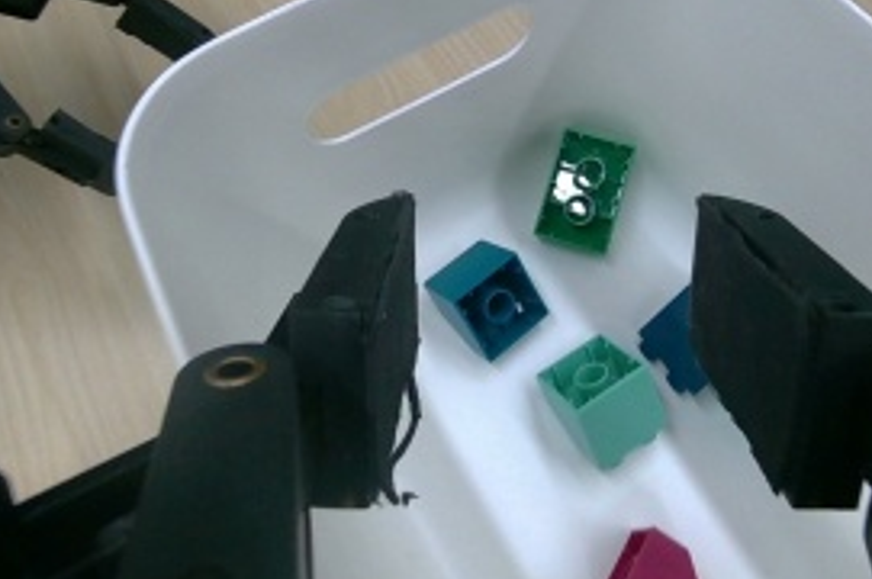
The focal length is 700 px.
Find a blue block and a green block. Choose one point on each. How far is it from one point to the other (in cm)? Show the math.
Blue block: pixel (484, 291), depth ≈ 27.2 cm
Green block: pixel (577, 213), depth ≈ 29.5 cm
Gap across the image ≈ 4.9 cm
Depth gap = 29.5 − 27.2 = 2.3 cm
Straight-line distance = √(gap across the image² + depth gap²) = √(4.9² + 2.3²) = 5.4 cm
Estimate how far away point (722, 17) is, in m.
0.220
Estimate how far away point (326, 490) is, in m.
0.075
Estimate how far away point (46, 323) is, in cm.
29.1
